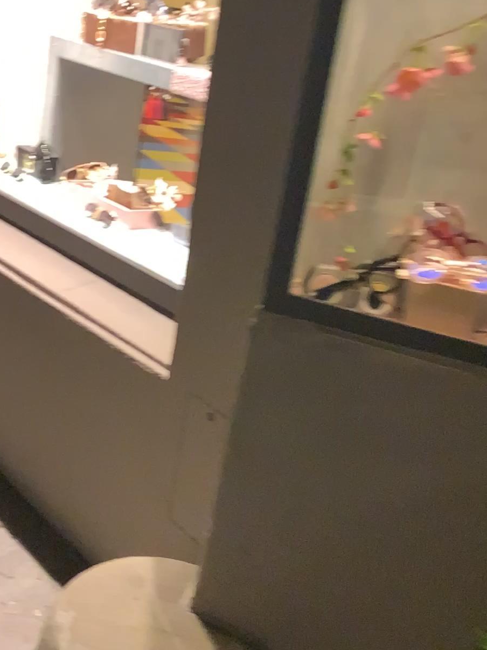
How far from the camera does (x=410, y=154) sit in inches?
47.7

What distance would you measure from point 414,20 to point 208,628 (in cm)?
92

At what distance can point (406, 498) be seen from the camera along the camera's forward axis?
3.87 feet

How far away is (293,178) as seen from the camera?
124 centimetres

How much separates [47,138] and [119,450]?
5.17 ft

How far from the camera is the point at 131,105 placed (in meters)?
2.84

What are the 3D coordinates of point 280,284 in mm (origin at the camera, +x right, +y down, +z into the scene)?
(58, -63, 1315)

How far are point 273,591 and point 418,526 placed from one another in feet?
0.83

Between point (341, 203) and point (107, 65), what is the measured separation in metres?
1.59

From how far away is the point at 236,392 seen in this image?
4.04 ft

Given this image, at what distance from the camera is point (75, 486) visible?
6.53ft

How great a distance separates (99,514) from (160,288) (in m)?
0.53

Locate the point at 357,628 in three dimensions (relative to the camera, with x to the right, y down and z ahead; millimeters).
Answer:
(168, 444, 1257)

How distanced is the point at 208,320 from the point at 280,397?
1.30ft

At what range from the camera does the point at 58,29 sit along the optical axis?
10.1 ft

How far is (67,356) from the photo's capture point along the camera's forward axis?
6.37 feet

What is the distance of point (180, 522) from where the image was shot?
1.71 metres

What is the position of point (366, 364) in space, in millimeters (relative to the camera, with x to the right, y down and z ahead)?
(164, 54, 1153)
